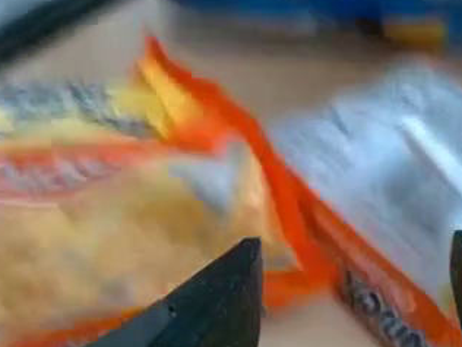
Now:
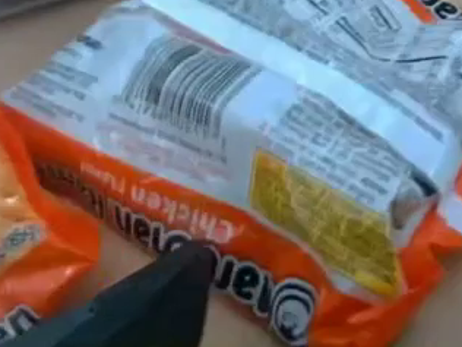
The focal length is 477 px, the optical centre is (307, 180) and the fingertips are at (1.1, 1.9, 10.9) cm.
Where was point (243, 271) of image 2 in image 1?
[411, 335]
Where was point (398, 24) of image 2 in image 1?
out of view
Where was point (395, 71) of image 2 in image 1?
out of view
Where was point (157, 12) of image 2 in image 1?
[406, 134]
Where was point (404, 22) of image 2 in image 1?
out of view
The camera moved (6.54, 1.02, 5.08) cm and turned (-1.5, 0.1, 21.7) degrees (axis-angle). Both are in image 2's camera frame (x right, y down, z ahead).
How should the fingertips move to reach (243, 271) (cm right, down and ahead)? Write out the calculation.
Same point in image 1: (411, 335)
Lens distortion: small
Without the rotation = (411, 335) rotated by (1.5, -0.1, -21.7) degrees = (457, 273)
Parallax in x = 457 − 243 = 214 px
Pixels from centre = 457 − 307 = 150 px
Depth = (focal length × move right − pixels from centre × move ahead) ÷ parallax = (477 × 6.54 − 150 × 5.08) ÷ 214 = (3119.58 − 762) ÷ 214 = 2357.58 ÷ 214 = 11.0 cm
Right of the camera = (x − centre x) × depth ÷ focal length = (243 − 307) × 11.0 ÷ 477 = -1.5 cm
Down from the camera = (y − centre y) × depth ÷ focal length = (271 − 180) × 11.0 ÷ 477 = 2.1 cm
Offset = (right, down, depth) − fingertips = (-1.5, 2.1, 11.0) − (1.1, 1.9, 10.9) = (-2.6, 0.2, 0.1) cm
Is that point where the fingertips would close? maybe
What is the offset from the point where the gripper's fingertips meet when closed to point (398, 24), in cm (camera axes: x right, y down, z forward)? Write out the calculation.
Same point in image 1: out of view, so can't triangulate
Estimated depth ≈ 12.7 cm
Right of the camera = (x − centre x) × depth ÷ focal length = (398 − 307) × 12.7 ÷ 477 = 2.4 cm
Down from the camera = (y − centre y) × depth ÷ focal length = (24 − 180) × 12.7 ÷ 477 = -4.2 cm
Offset = (right, down, depth) − fingertips = (2.4, -4.2, 12.7) − (1.1, 1.9, 10.9) = (1.3, -6.1, 1.8) cm
Is that point where the fingertips would close? no
